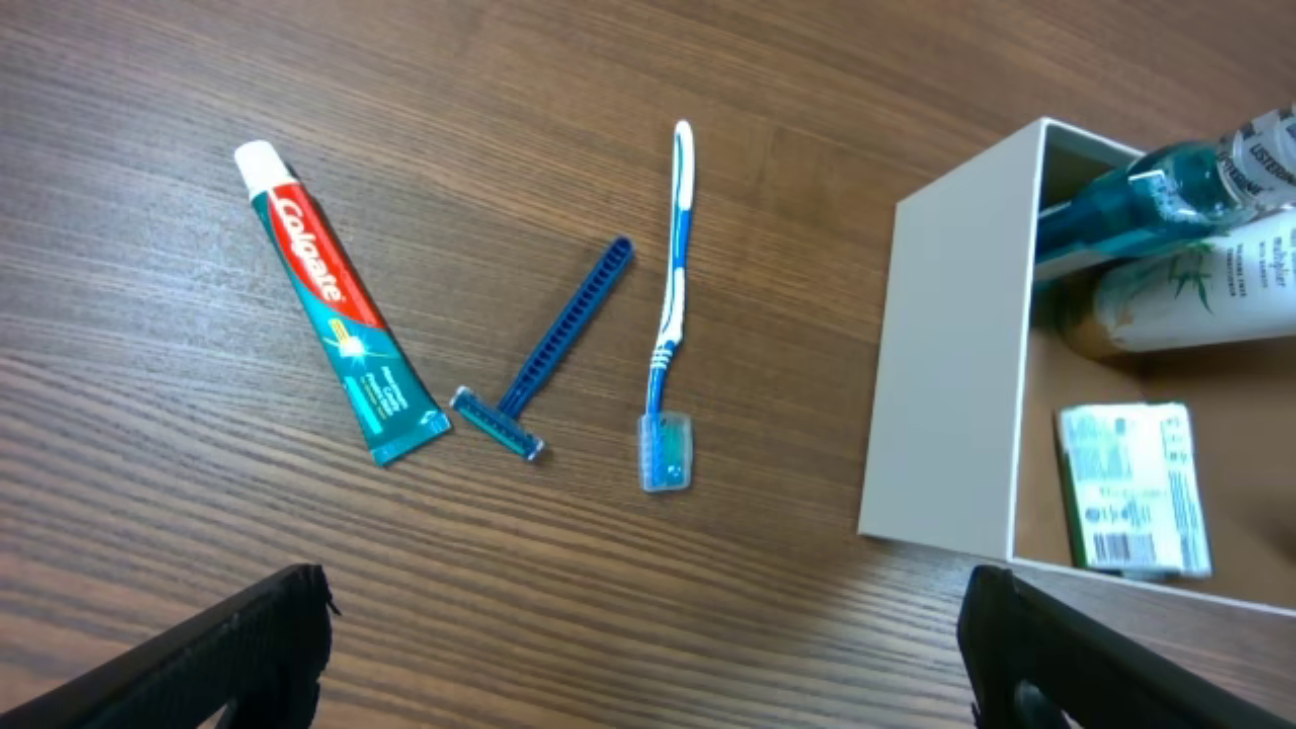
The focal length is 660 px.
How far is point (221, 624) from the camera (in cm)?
7.3
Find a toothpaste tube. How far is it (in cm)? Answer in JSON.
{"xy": [401, 418], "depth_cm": 28.2}
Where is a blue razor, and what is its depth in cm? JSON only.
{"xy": [493, 418], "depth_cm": 29.1}
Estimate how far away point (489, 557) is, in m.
0.290
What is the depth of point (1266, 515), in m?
0.319
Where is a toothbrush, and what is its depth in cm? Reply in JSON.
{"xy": [663, 426], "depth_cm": 31.3}
